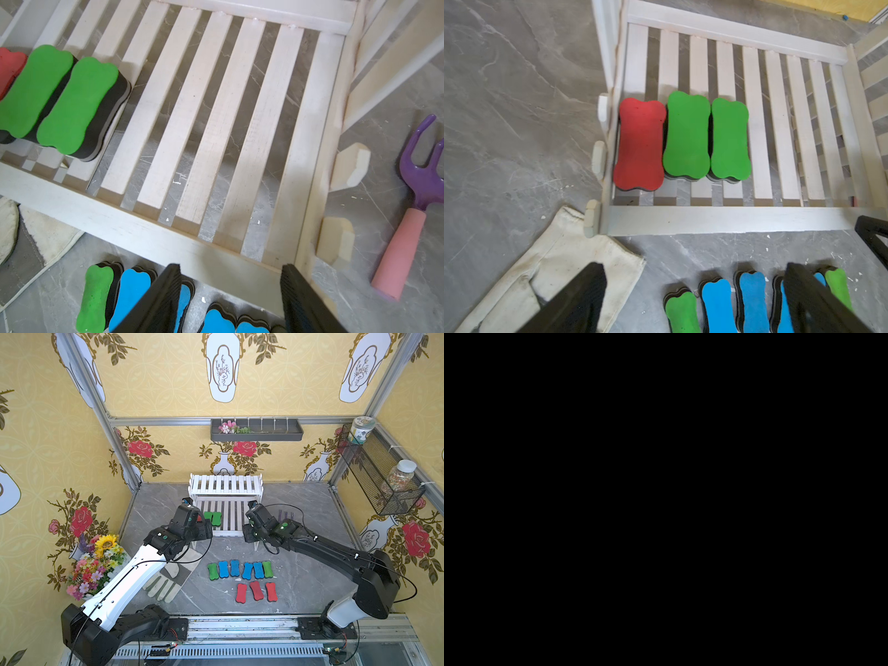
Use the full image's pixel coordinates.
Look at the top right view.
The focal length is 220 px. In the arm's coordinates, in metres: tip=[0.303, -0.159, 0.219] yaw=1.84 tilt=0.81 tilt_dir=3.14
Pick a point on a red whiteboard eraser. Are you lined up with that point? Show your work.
Red whiteboard eraser: pixel (640, 144)
Where the gripper would land, going straight down: (647, 240)
Offset right in the picture: about -0.023 m
Offset up in the picture: about 0.075 m
Picture right, in the arm's axes = (cos(yaw), sin(yaw)) = (cos(1.84), sin(1.84)) = (-0.266, 0.964)
Picture up, in the arm's axes = (-sin(yaw), cos(yaw)) = (-0.964, -0.266)
Move = offset right * picture right + offset up * picture up = -0.023 * (-0.266, 0.964) + 0.075 * (-0.964, -0.266) = (-0.066, -0.042) m
New position = tip + move = (0.303, -0.159) + (-0.066, -0.042) = (0.237, -0.201) m
Length of the move = sqrt((-0.066)^2 + (-0.042)^2) = 0.078 m
Lined up (within 0.02 m)? 0.078 >= 0.02, so no
